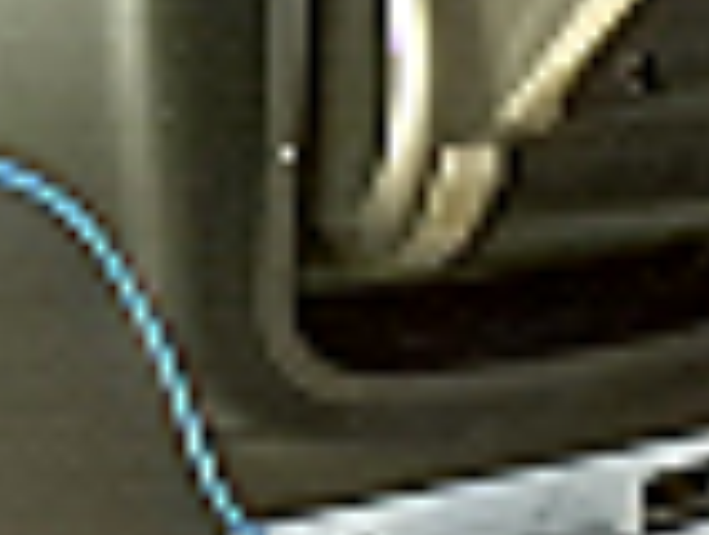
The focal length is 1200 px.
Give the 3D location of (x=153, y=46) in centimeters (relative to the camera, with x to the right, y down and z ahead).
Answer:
(-5.5, -6.1, 33.3)

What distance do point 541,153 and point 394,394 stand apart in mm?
101

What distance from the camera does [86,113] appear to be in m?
0.333

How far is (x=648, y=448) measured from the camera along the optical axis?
0.455m

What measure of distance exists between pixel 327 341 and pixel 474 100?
0.407 ft

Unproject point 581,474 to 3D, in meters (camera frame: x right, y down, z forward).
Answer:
(0.084, 0.076, 0.439)

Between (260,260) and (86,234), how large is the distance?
0.049m

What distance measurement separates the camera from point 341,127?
318 mm

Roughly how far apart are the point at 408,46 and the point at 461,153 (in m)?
0.029

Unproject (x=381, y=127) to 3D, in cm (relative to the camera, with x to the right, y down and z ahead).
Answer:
(0.7, -3.5, 29.8)

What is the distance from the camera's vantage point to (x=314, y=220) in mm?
341

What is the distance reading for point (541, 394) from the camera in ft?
1.398

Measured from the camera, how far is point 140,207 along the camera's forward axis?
1.125 ft

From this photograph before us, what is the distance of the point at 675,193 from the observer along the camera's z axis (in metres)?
0.334

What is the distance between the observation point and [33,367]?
343 millimetres

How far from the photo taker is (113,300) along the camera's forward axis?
0.347 meters
